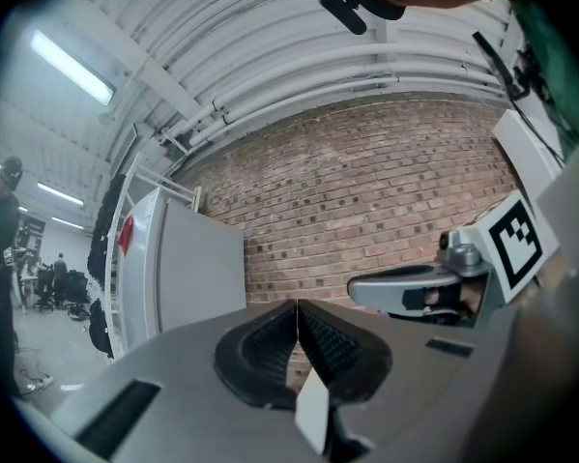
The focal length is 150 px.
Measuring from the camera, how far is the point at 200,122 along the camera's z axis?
1.041m

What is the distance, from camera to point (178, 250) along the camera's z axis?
48.0 cm

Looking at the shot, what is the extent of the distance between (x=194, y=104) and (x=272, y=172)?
1262 millimetres

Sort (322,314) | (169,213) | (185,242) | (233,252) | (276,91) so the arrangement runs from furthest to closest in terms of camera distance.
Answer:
1. (276,91)
2. (233,252)
3. (185,242)
4. (169,213)
5. (322,314)

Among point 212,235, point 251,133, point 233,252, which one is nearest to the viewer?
point 212,235

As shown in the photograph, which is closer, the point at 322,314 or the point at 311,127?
the point at 322,314

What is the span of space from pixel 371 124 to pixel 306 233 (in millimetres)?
953

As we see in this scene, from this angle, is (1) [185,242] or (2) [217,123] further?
(2) [217,123]

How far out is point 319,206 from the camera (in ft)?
2.769

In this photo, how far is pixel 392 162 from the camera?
2.390 ft

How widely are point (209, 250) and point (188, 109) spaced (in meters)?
1.559

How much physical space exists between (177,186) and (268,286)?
43.08 inches

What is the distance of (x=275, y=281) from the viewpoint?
83.7 centimetres

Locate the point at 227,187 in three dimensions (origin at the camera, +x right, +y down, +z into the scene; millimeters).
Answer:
(-541, -384, 1185)

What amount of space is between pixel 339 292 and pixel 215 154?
1.773 meters

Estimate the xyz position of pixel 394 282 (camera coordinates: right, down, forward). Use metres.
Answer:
(0.094, 0.047, 0.111)

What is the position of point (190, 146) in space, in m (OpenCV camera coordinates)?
(-1.122, -0.948, 1.319)

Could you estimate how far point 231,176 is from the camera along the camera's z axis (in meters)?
1.203

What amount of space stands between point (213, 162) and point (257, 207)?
915mm

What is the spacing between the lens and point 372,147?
2.613ft

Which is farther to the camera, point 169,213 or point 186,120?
point 186,120

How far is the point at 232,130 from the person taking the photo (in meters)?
1.382

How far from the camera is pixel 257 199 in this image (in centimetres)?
102.5
